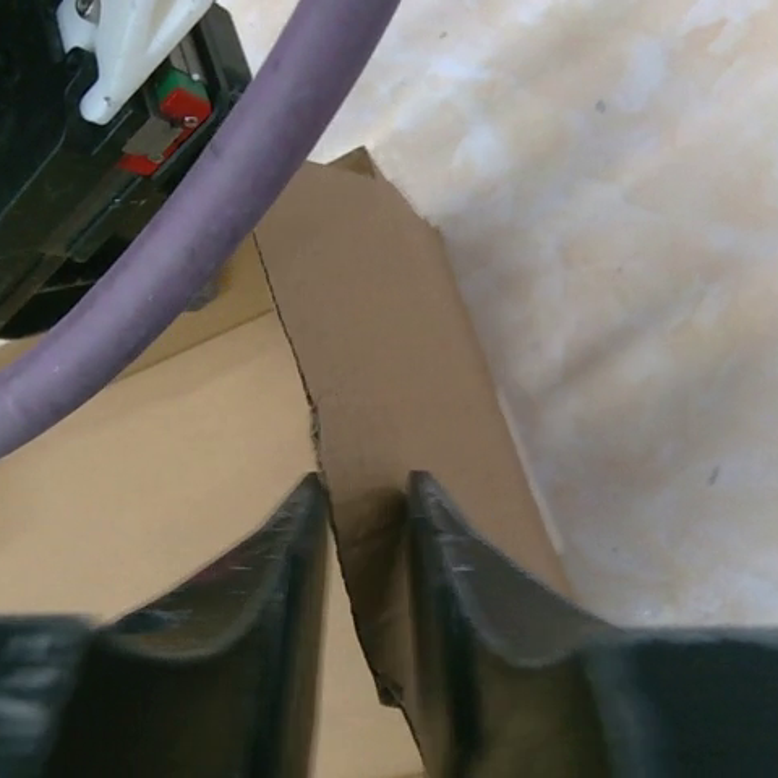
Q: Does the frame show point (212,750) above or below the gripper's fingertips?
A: below
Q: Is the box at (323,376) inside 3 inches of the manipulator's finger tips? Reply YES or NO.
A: YES
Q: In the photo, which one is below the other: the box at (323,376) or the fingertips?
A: the fingertips
